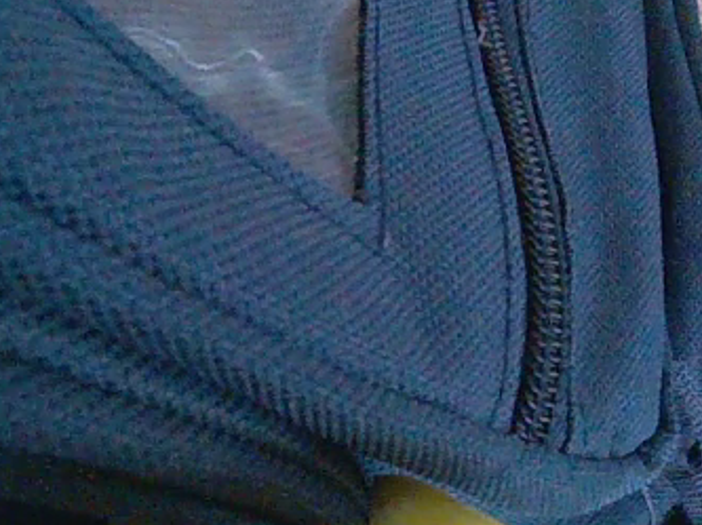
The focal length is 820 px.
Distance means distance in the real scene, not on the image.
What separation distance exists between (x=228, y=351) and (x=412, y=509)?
0.091 feet

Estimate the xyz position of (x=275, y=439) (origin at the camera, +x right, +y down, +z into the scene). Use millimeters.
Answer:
(-6, 14, 67)

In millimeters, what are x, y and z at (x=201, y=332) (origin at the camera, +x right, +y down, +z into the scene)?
(-11, 5, 61)

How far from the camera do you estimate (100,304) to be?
0.181 ft

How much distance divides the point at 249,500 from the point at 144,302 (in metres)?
0.019

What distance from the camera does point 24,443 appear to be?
0.053 metres

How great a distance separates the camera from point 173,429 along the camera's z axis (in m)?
0.060

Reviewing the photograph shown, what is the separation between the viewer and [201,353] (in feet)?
0.200

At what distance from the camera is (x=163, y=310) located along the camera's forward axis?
0.059 meters

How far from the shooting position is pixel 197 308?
6.2 cm

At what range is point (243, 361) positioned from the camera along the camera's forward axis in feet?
0.209

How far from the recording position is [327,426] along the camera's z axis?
71 millimetres

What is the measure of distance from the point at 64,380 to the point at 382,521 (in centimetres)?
3.9

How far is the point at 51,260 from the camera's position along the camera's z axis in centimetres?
5.3

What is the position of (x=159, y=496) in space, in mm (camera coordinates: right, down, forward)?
(-14, 18, 62)
